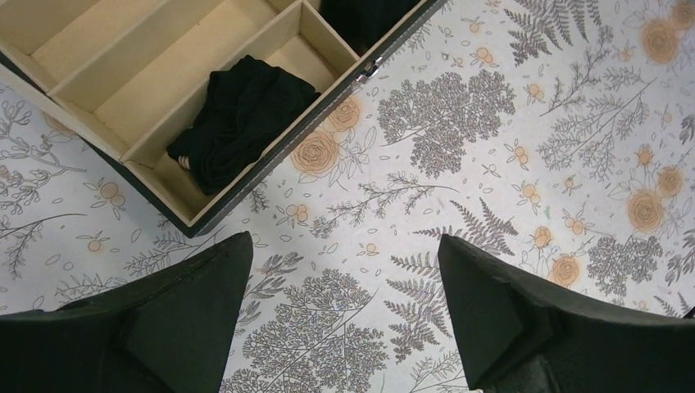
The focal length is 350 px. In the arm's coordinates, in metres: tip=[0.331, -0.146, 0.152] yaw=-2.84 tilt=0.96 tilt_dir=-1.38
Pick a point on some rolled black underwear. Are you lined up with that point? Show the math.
Rolled black underwear: at (242, 123)
Where the gripper would land, going straight down: (317, 237)
Gap right in the image ≈ -0.052 m
Gap up in the image ≈ 0.069 m
Image right, in the arm's axes = (cos(yaw), sin(yaw)) = (cos(-2.84), sin(-2.84)) = (-0.955, -0.297)
Image up, in the arm's axes = (-sin(yaw), cos(yaw)) = (0.297, -0.955)
Move = gap right · image right + gap up · image up = -0.052 · (-0.955, -0.297) + 0.069 · (0.297, -0.955) = (0.070, -0.050) m
Goal = tip + move = (0.331, -0.146) + (0.070, -0.050) = (0.401, -0.196) m
Length of the move = √(0.070² + (-0.050)²) = 0.086 m
Lined up (within 0.02 m)? 0.086 ≥ 0.02, so no
